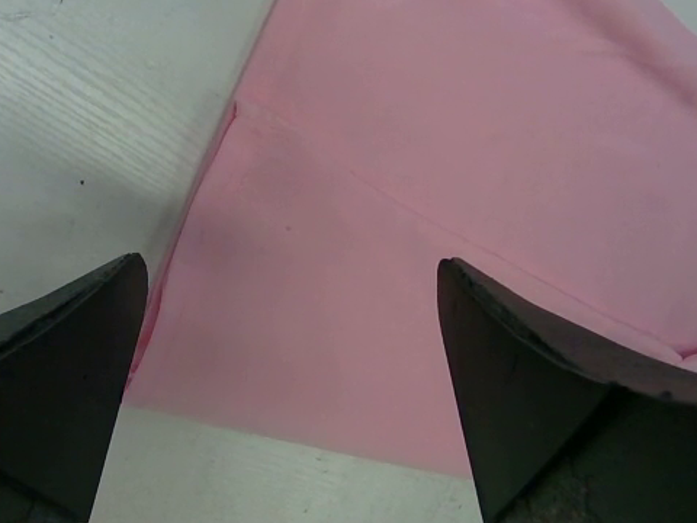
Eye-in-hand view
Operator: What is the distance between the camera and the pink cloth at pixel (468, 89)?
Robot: Somewhere near 304 mm.
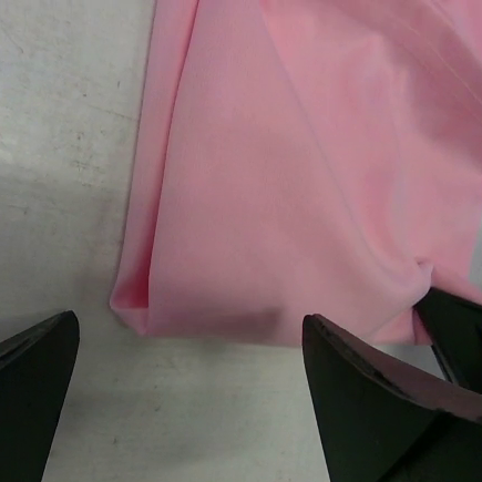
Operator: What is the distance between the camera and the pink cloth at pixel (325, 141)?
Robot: Somewhere near 195 mm.
